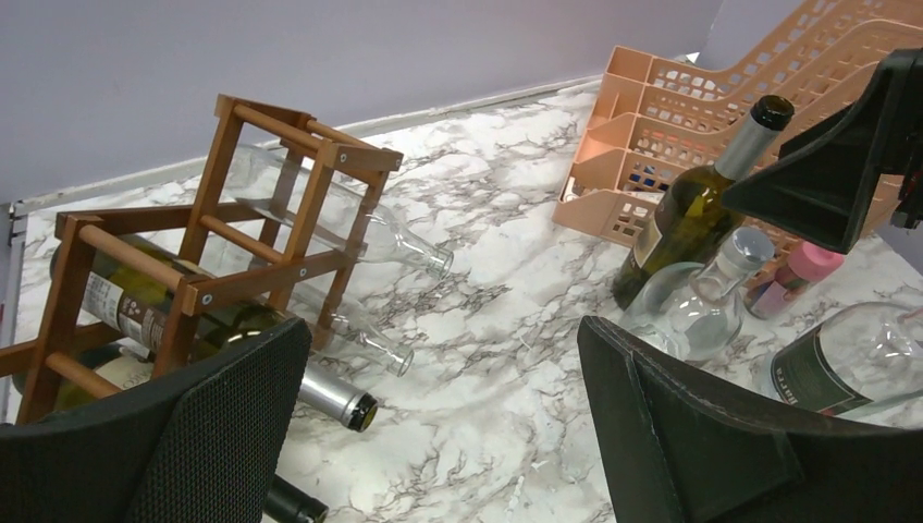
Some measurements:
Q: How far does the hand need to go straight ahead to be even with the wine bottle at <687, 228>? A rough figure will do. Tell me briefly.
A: 23 cm ahead.
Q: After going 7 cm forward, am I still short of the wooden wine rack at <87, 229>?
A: yes
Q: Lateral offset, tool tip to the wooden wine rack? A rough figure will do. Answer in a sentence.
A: I'd say 26 cm to the left.
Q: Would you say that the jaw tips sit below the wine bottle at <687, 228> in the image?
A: Yes.
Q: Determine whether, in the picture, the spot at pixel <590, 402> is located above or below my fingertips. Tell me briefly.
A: The spot at pixel <590, 402> appears below the fingertips in the picture.
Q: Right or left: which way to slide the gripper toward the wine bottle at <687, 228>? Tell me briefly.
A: right
